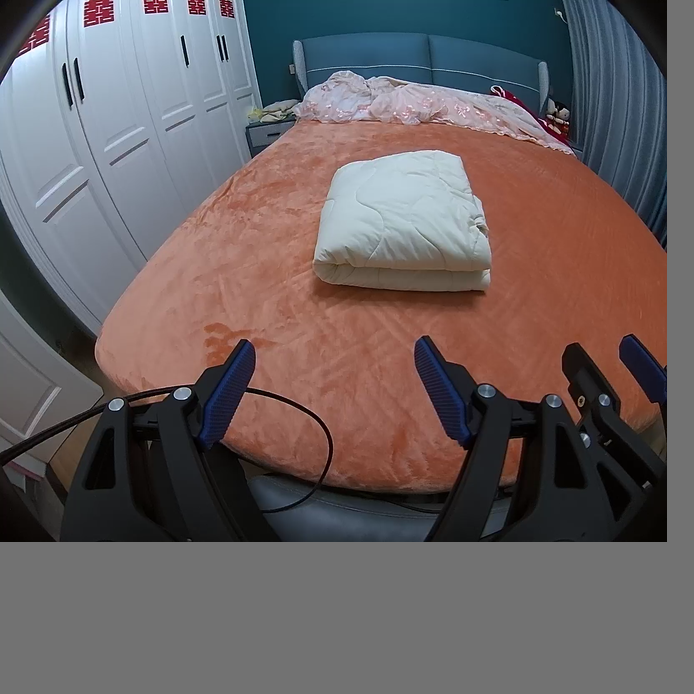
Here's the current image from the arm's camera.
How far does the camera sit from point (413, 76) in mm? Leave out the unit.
1336
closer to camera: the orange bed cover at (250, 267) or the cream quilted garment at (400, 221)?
cream quilted garment
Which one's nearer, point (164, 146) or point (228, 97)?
point (164, 146)
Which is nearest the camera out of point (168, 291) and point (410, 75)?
point (168, 291)
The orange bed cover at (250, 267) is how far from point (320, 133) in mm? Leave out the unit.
942
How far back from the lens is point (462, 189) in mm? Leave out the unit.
370
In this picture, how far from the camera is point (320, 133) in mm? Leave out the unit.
1119
